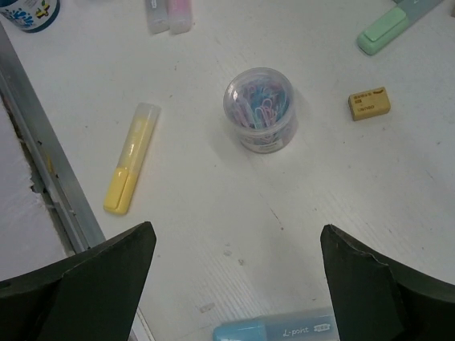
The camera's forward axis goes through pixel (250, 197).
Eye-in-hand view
Prompt: What is the camera-relative position of the white label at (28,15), in inches, with the axes x right, y down, z forward?
Response: (-10.3, -8.4, 14.5)

